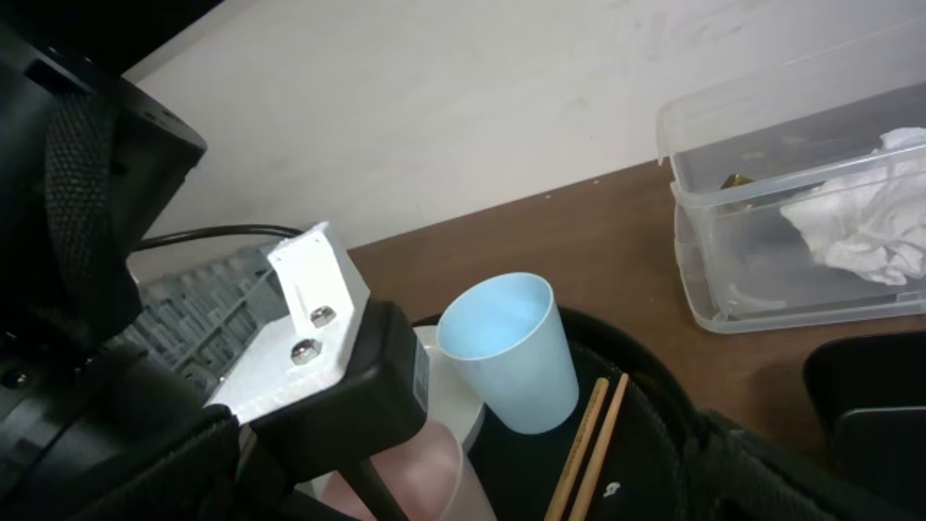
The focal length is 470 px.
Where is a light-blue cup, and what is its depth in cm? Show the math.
Location: (499, 327)
Endpoints: (485, 281), (528, 433)
Span in pixels = √((528 − 485)² + (433 − 281)²) = 158 px
True span ≈ 10.1 cm
Depth = focal length × true span ÷ span in pixels = 470 × 10.1 ÷ 158 = 30.0 cm
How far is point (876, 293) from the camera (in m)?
0.28
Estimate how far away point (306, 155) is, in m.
0.70
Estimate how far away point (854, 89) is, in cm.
34.6
